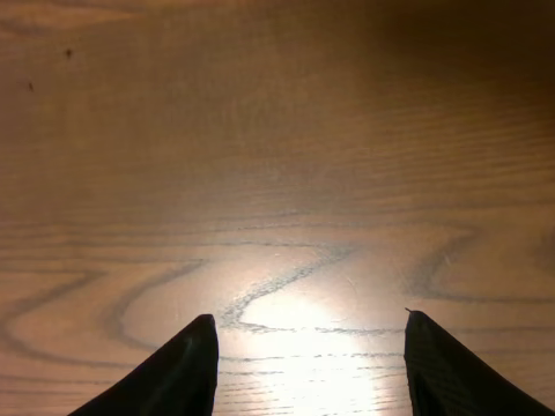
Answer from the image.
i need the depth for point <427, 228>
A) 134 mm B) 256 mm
B) 256 mm

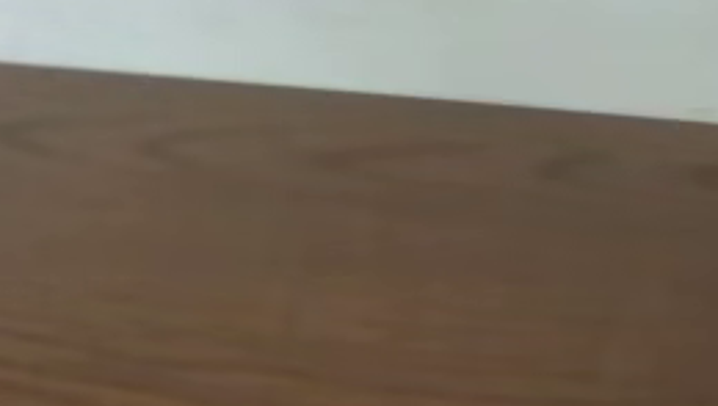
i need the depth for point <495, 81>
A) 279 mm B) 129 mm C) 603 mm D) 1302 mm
C) 603 mm

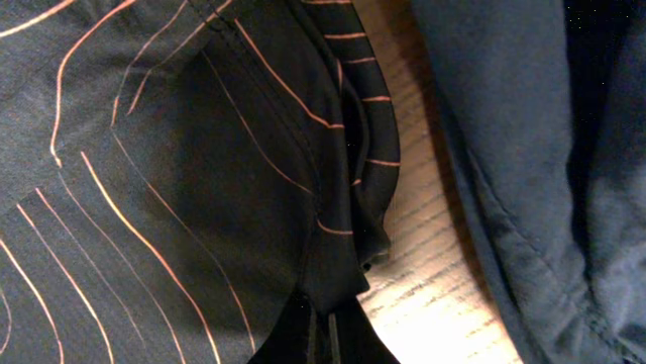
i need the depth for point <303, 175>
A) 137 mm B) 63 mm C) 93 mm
C) 93 mm

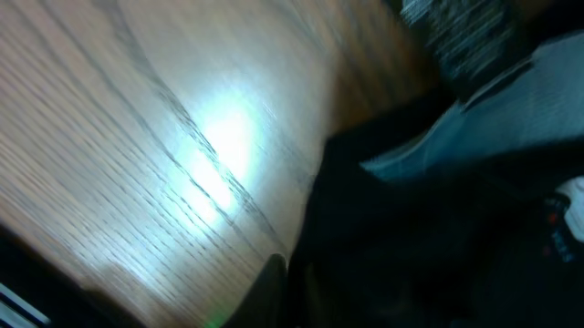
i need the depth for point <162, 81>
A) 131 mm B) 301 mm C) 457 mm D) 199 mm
A) 131 mm

